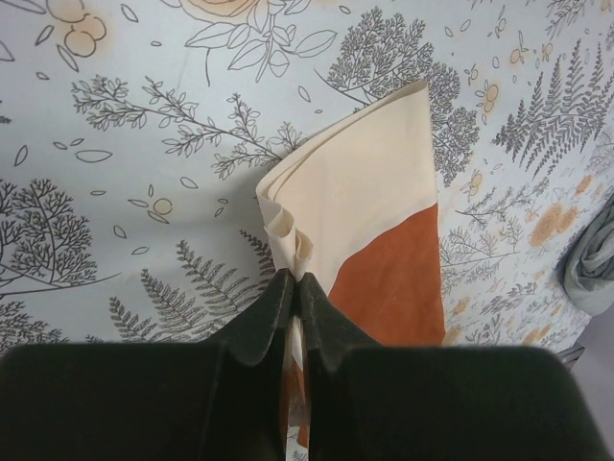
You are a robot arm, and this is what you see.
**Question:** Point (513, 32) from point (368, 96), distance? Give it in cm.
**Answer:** It's about 10.6 cm.

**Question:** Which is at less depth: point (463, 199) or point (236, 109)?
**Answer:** Point (236, 109) is closer to the camera.

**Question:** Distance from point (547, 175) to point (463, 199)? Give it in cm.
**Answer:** My estimate is 10.7 cm.

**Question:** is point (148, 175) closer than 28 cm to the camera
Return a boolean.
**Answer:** True

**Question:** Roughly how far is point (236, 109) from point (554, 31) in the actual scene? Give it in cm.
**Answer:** Roughly 21.4 cm in a straight line.

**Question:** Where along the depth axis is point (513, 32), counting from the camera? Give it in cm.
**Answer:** Approximately 21.3 cm.

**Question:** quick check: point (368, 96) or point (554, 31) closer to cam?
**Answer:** Point (368, 96) is in front.

